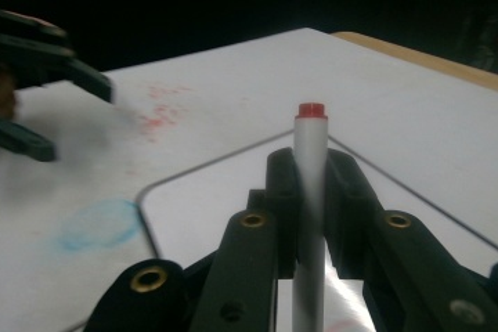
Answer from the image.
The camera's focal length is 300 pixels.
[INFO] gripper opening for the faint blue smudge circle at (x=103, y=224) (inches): 2
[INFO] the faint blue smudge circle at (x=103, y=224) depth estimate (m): 0.20
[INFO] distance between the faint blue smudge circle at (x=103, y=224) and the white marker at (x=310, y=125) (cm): 17
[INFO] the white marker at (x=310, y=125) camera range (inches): 4
